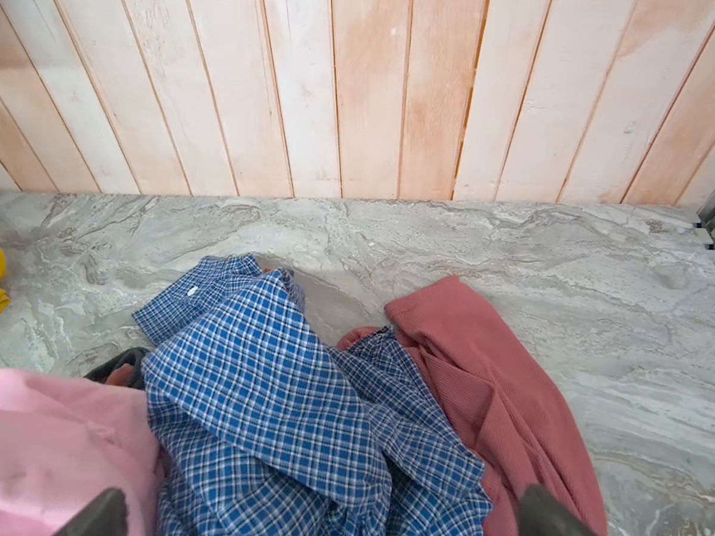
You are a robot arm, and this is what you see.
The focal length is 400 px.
For my depth test, please say which of the dusty red garment at (488, 375) and the surface at (261, 54) is the farther object. Answer: the surface at (261, 54)
Of the surface at (489, 143) and the surface at (640, 535), which is a longer way from the camera? Answer: the surface at (489, 143)
Along the viewing direction, how far away is the surface at (360, 411)? Answer: 199 millimetres
I'm trying to figure out if the surface at (481, 100) or the surface at (415, 474) is closer to the camera. Which? Answer: the surface at (415, 474)
What's the depth to the surface at (514, 454)? Answer: 260 millimetres
How far is it from the surface at (415, 474) over to the dusty red garment at (488, 375)? Answer: 105 millimetres
How far is the surface at (640, 535) away from the surface at (481, 100)? Answer: 359 millimetres
